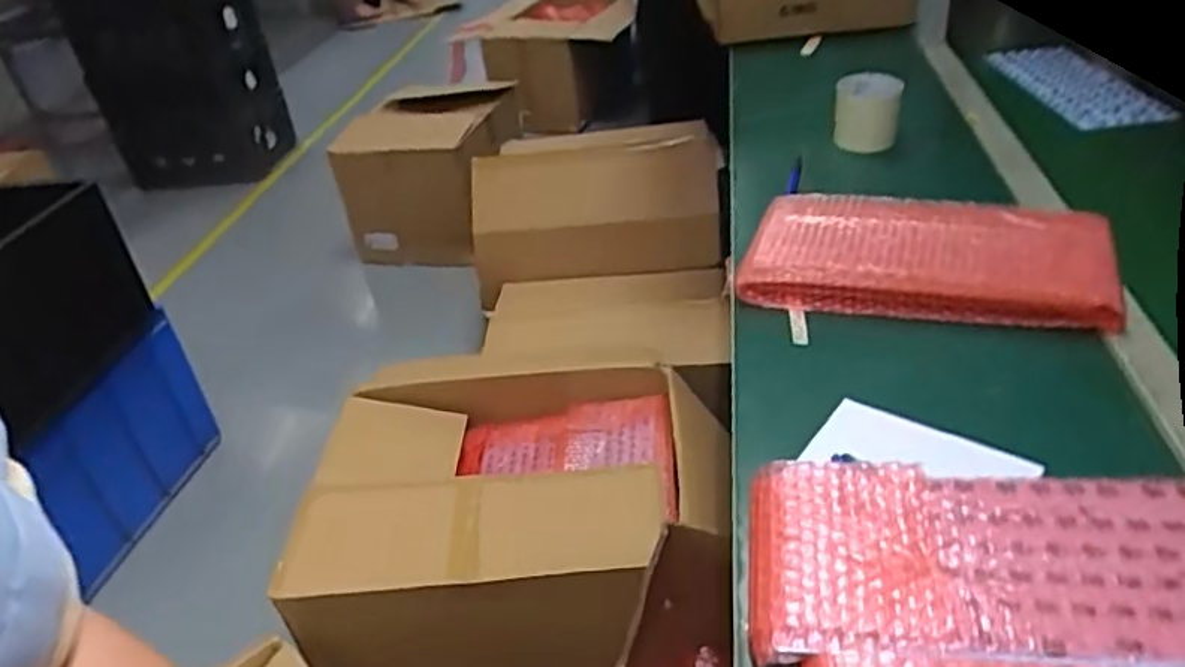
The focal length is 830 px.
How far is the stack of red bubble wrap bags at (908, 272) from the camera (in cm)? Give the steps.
Opposite edges: (744, 252), (1121, 276)
True size ≈ 35.8 cm
Size in the image = √((1121 − 744)² + (276 − 252)²) = 378 px
Distance from the camera = focal length × true size / size in the image = 830 × 35.8 / 378 = 78.6 cm
